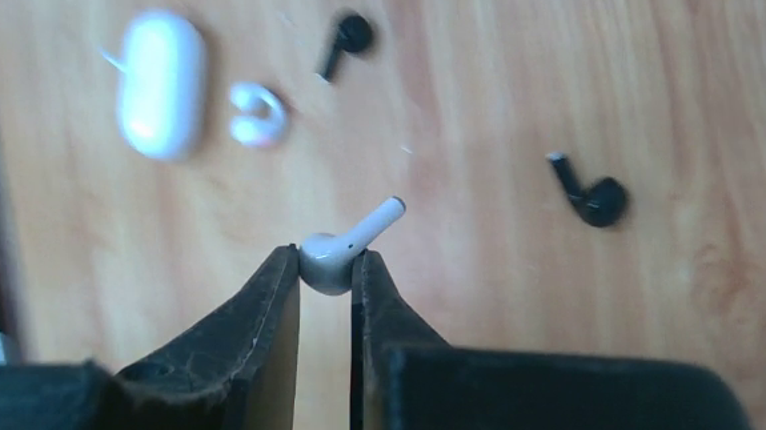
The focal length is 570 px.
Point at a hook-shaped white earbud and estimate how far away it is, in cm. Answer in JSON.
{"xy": [256, 116], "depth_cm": 26.2}
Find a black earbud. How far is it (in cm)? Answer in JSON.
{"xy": [590, 195], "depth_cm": 20.0}
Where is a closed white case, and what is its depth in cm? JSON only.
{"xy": [164, 84], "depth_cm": 25.8}
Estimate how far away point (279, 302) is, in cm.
10.6
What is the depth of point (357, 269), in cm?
12.7
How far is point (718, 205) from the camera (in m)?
0.190
